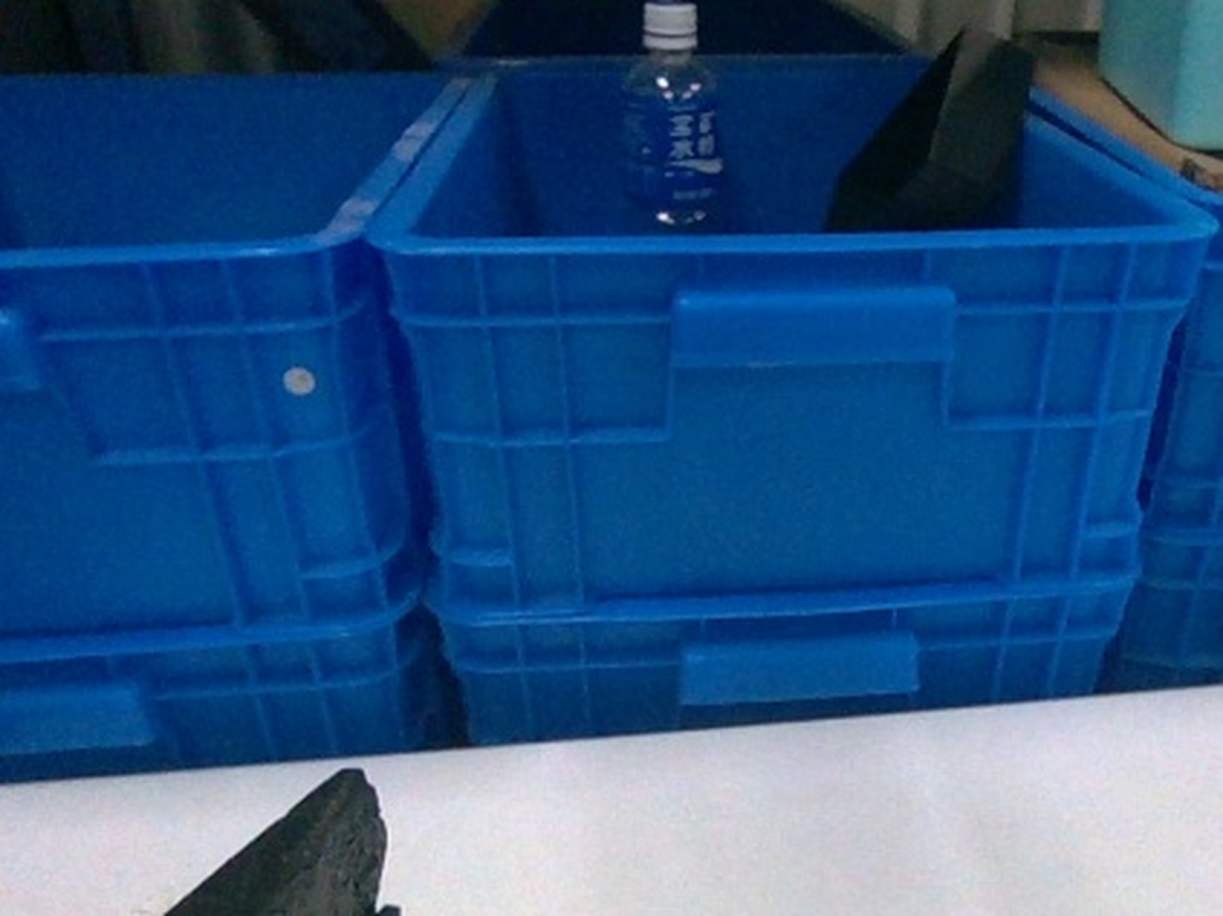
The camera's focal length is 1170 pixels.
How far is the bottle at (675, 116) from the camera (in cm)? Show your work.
Physical size ≈ 5.4 cm
Endpoints: (626, 118), (716, 115)
Apparent size = √((716 - 626)² + (118 - 115)²) = 90 px
Distance = focal length × physical size / apparent size = 1170 × 5.4 / 90 = 70.2 cm
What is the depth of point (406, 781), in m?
0.474
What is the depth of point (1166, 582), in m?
0.564
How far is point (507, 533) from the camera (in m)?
0.467
